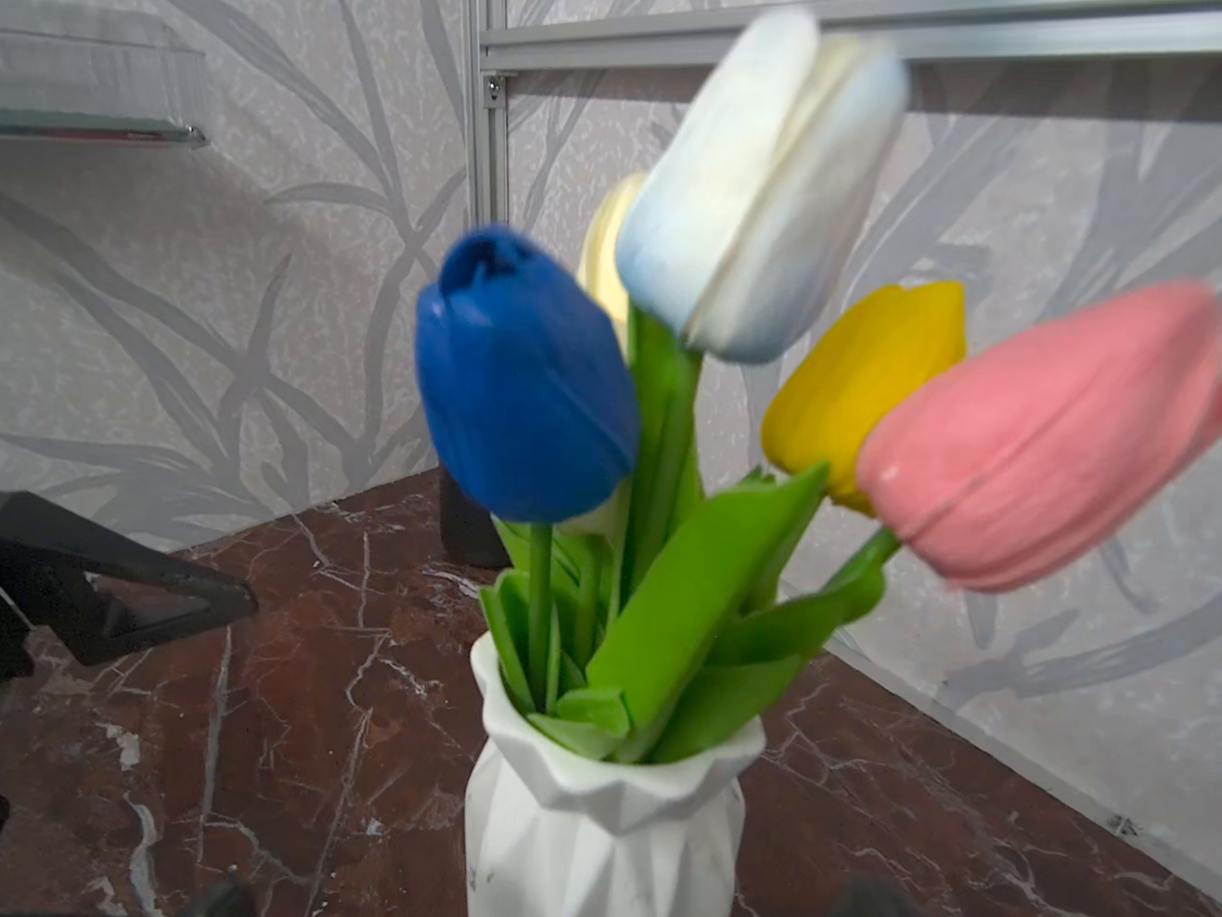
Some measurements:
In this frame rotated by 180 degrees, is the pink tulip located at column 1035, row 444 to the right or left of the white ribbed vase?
Left
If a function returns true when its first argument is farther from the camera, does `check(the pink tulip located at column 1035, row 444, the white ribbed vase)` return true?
No
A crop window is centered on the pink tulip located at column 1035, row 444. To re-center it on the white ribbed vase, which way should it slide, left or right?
Left
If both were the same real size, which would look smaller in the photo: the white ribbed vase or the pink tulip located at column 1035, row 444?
The white ribbed vase
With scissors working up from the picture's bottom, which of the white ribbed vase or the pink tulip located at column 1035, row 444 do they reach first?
The white ribbed vase
